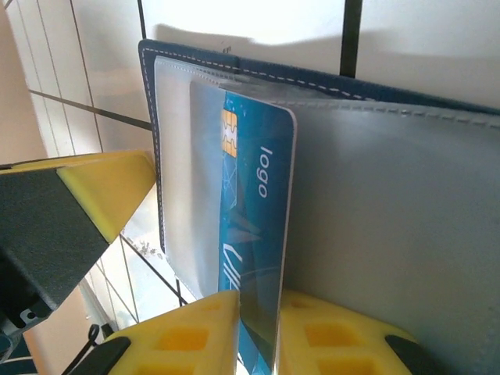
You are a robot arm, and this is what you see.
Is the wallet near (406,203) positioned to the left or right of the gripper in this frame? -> right
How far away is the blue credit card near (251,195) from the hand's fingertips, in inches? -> 1.5 inches
